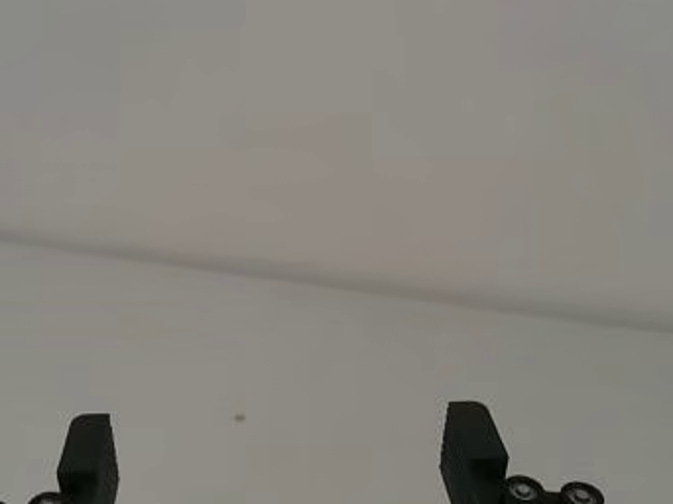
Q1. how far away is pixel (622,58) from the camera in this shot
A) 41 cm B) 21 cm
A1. A) 41 cm

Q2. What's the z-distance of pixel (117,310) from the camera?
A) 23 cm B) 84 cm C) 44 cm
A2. C) 44 cm

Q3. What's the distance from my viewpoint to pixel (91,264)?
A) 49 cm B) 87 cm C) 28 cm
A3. A) 49 cm

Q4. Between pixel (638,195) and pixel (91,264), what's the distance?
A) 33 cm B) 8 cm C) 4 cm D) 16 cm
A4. A) 33 cm

